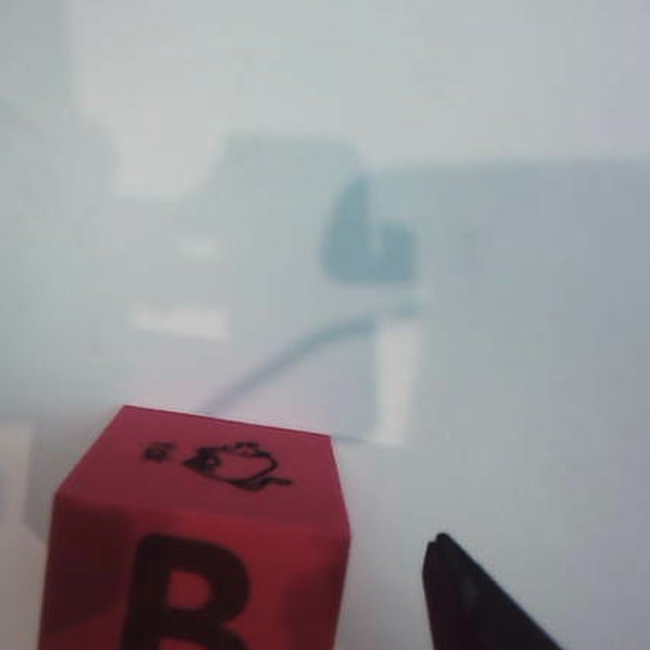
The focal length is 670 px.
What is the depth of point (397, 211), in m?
0.148
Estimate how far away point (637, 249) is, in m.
0.146
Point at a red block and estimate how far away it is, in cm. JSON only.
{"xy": [195, 537], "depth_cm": 10.7}
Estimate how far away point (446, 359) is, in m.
0.152
